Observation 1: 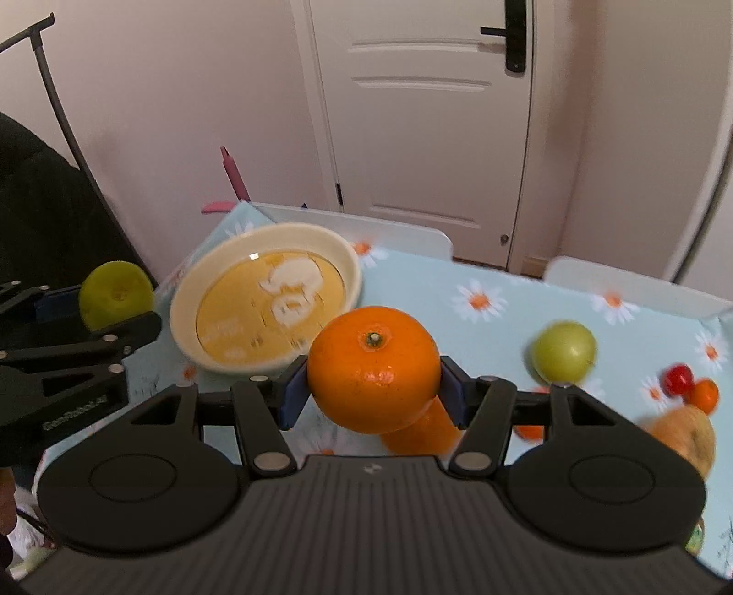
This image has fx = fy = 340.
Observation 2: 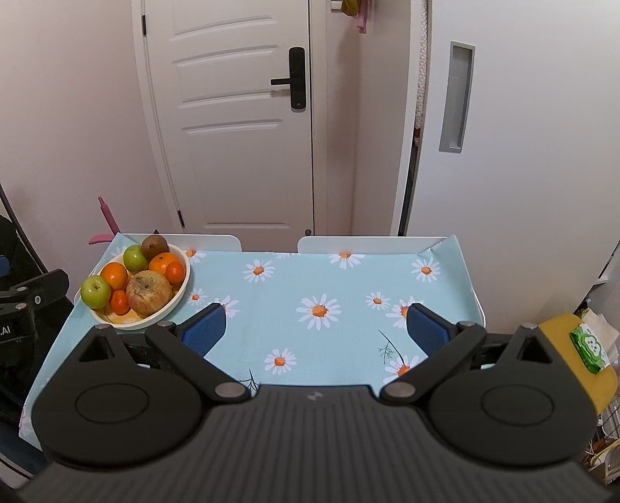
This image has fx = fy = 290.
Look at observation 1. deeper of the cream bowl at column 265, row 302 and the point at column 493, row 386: the cream bowl at column 265, row 302
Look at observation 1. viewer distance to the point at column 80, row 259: 0.430 m
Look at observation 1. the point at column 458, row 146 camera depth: 1.124 m
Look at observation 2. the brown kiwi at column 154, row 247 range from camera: 0.431 m
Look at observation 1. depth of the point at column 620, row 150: 0.533 m
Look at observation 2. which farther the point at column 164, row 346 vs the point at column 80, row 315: the point at column 80, row 315
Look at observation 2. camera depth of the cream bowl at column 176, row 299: 0.387 m
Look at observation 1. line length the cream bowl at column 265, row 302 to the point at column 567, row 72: 1.062 m
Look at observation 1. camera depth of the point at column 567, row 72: 0.770 m
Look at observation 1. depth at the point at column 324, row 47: 1.030 m
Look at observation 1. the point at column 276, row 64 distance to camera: 0.981 m
